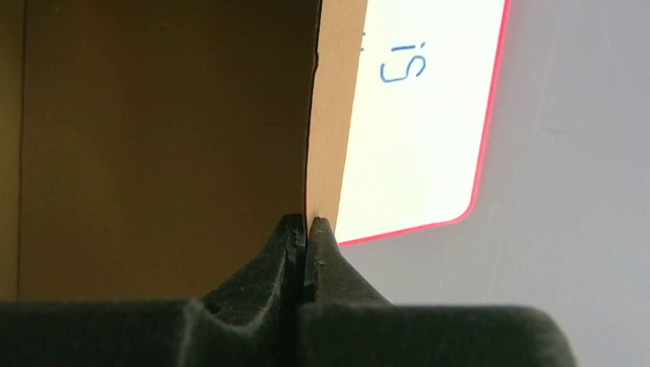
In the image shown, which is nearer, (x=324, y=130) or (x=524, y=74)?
(x=324, y=130)

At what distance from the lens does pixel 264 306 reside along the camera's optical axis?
74 mm

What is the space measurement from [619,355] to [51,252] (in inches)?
22.54

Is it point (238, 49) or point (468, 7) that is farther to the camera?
point (468, 7)

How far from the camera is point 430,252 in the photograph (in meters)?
0.57

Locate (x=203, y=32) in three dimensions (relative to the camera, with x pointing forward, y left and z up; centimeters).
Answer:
(18.3, 5.2, 6.4)

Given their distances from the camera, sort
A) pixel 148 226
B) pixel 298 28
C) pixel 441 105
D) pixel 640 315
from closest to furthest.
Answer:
1. pixel 298 28
2. pixel 148 226
3. pixel 441 105
4. pixel 640 315

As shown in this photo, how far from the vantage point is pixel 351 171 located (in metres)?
0.43

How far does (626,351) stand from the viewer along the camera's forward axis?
496 mm

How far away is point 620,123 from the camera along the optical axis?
427mm

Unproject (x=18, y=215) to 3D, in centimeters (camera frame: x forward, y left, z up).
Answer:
(21.9, 15.4, -1.6)

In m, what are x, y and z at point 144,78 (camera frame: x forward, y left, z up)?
(0.193, 0.080, 0.047)

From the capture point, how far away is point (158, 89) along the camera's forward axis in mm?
192

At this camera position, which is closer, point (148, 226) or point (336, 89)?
point (336, 89)

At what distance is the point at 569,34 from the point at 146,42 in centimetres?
40.8

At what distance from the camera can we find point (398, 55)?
0.40 m

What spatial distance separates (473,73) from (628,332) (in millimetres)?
336

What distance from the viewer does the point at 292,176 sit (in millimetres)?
185

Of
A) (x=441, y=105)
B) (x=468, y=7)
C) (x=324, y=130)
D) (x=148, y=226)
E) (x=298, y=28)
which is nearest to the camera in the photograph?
(x=324, y=130)

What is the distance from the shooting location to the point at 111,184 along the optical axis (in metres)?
0.21

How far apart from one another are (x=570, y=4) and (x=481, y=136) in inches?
6.00

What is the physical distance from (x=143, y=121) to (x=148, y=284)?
78 mm

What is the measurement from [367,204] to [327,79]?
0.33 meters
